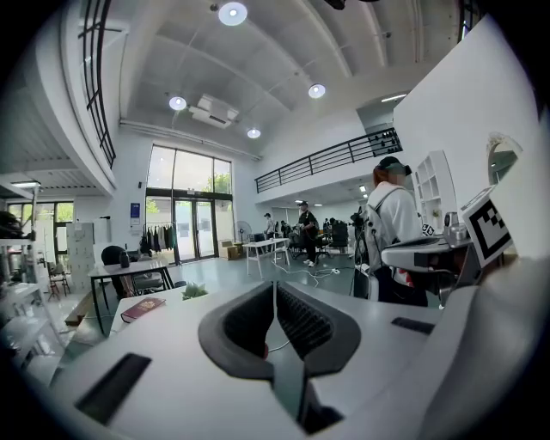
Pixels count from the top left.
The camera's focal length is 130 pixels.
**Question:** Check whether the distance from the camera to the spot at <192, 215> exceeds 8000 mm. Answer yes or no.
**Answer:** no

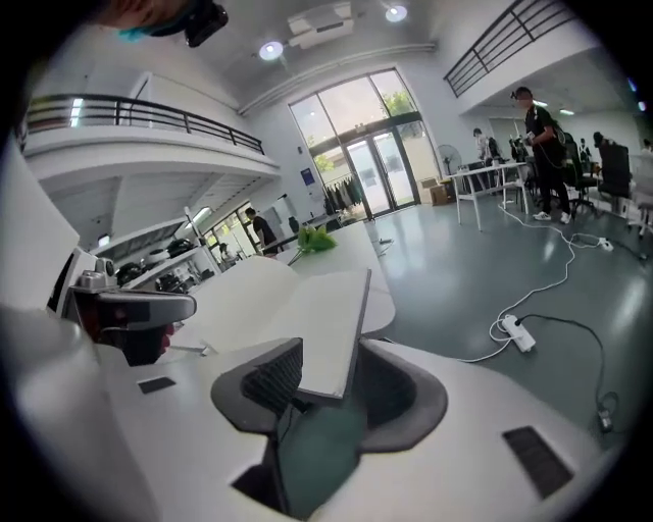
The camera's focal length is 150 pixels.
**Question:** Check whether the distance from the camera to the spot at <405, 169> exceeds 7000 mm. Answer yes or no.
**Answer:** no

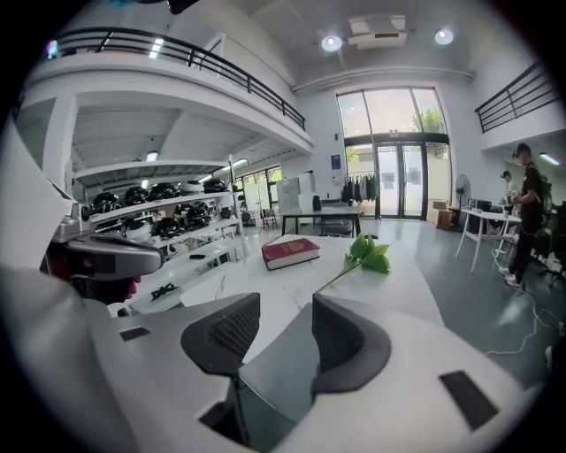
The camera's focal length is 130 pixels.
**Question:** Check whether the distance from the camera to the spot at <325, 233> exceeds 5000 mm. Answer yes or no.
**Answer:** no

